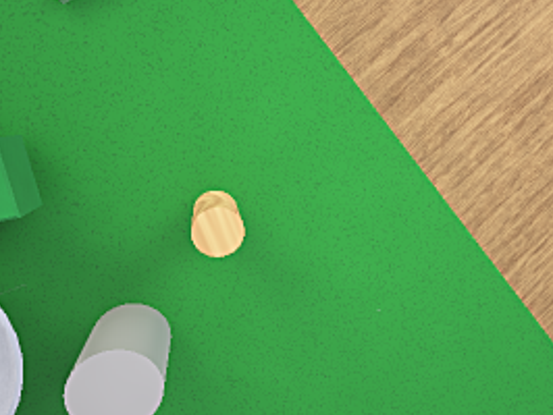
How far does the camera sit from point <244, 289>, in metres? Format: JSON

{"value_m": 0.34}

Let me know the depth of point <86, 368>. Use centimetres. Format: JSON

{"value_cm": 27}

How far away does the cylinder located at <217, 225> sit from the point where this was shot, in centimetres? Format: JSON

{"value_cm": 27}

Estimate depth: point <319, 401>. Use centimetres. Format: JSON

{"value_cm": 36}

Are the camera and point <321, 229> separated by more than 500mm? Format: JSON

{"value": false}

